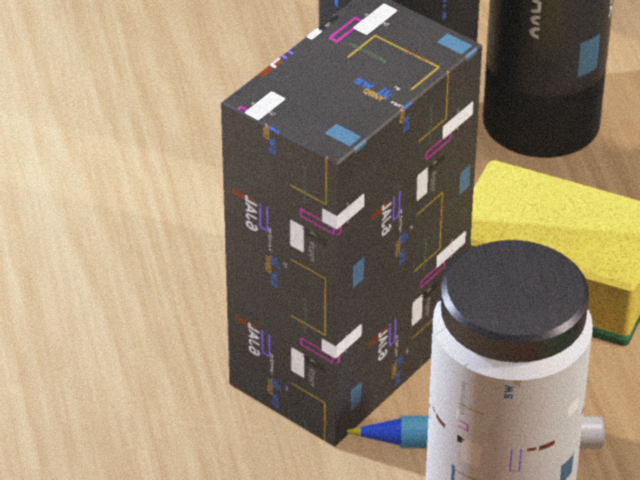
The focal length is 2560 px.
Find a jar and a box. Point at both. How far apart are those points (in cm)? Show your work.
Jar: at (508, 365), depth ≈ 98.8 cm
Box: at (346, 210), depth ≈ 104.4 cm
Difference in the image plane ≈ 8.7 cm
Depth difference = 104.4 - 98.8 = 5.6 cm
Total distance = √(difference in the image plane² + depth difference²) = √(8.7² + 5.6²) = 10.3 cm
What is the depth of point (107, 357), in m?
1.176
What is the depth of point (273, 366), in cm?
113.1
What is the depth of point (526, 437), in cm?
101.1
